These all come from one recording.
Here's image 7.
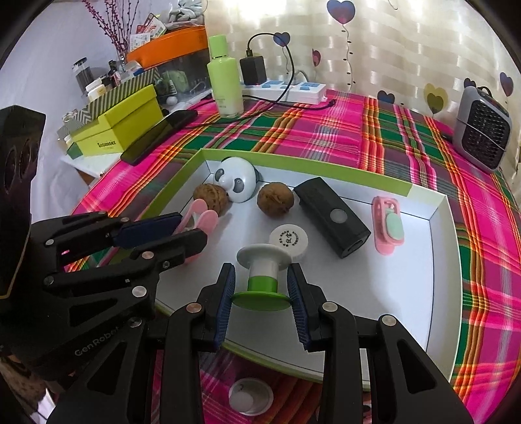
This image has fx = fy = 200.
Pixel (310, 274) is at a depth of 0.134m.
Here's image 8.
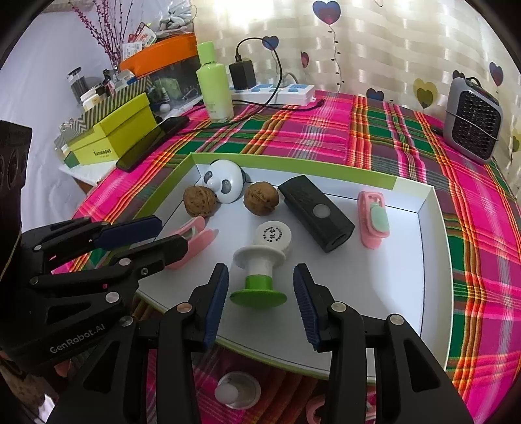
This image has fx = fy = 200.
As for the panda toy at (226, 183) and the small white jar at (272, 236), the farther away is the panda toy.
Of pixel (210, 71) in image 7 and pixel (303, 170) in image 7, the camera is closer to pixel (303, 170) in image 7.
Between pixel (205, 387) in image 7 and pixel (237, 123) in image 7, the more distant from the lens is pixel (237, 123) in image 7.
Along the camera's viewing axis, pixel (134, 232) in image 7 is 0.121m out.
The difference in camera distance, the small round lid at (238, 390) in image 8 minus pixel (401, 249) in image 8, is -0.055m.
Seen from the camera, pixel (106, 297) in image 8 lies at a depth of 0.065m.
